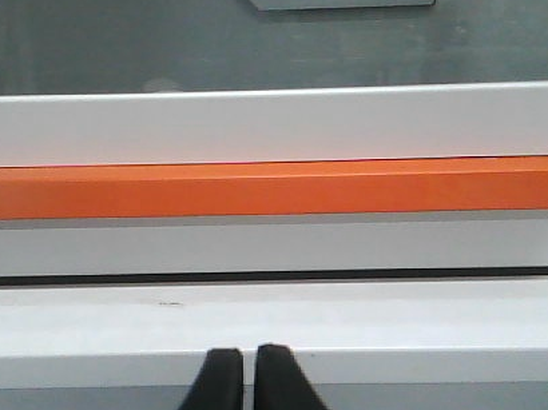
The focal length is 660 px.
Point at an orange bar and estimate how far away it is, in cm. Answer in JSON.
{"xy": [471, 182], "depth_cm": 33.7}
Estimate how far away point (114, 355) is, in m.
0.330
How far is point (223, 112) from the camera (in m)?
0.345
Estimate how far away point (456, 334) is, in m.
0.336
